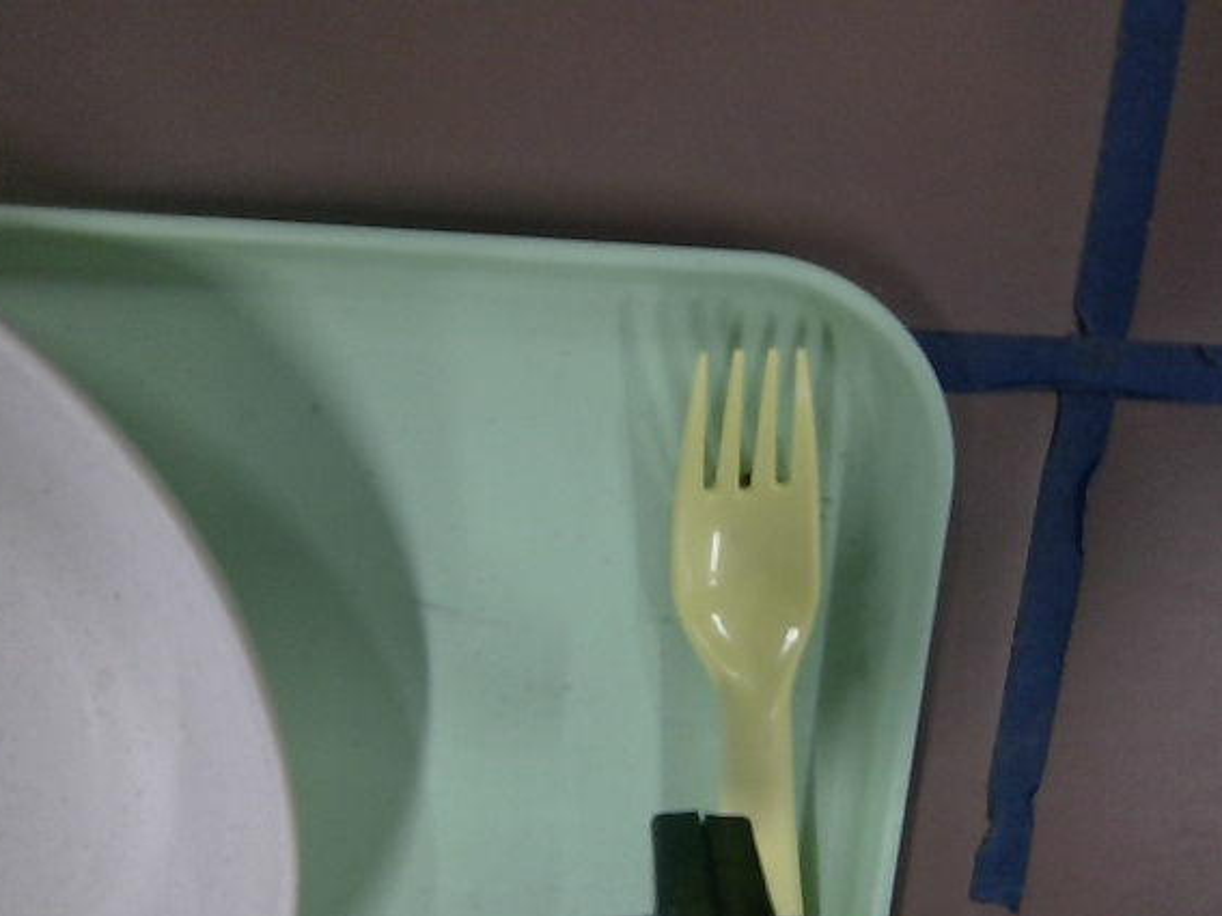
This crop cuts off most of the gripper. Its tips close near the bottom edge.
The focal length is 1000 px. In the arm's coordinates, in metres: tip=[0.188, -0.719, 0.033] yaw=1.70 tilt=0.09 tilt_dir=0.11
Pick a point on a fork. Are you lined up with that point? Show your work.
Fork: pixel (744, 522)
Where the gripper would land: (693, 809)
Gap right in the picture ≈ 0.008 m
Gap up in the picture ≈ 0.055 m
Picture right, in the arm's axes = (cos(yaw), sin(yaw)) = (cos(1.70), sin(1.70)) = (-0.129, 0.992)
Picture up, in the arm's axes = (-sin(yaw), cos(yaw)) = (-0.992, -0.129)
Move = gap right × picture right + gap up × picture up = 0.008 × (-0.129, 0.992) + 0.055 × (-0.992, -0.129) = (-0.056, 0.001) m
New position = tip + move = (0.188, -0.719) + (-0.056, 0.001) = (0.132, -0.718) m
Length of the move = √((-0.056)² + 0.001²) = 0.056 m
Lined up (within 0.02 m)? 0.056 ≥ 0.02, so no
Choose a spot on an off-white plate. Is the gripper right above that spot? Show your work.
Off-white plate: pixel (117, 871)
Where the gripper would land: (693, 809)
Gap right in the picture ≈ -0.106 m
Gap up in the picture ≈ -0.008 m
Picture right, in the arm's axes = (cos(yaw), sin(yaw)) = (cos(1.70), sin(1.70)) = (-0.129, 0.992)
Picture up, in the arm's axes = (-sin(yaw), cos(yaw)) = (-0.992, -0.129)
Move = gap right × picture right + gap up × picture up = -0.106 × (-0.129, 0.992) + (-0.008) × (-0.992, -0.129) = (0.022, -0.104) m
New position = tip + move = (0.188, -0.719) + (0.022, -0.104) = (0.210, -0.823) m
Length of the move = √(0.022² + (-0.104)²) = 0.106 m
Lined up (within 0.02 m)? 0.106 ≥ 0.02, so no
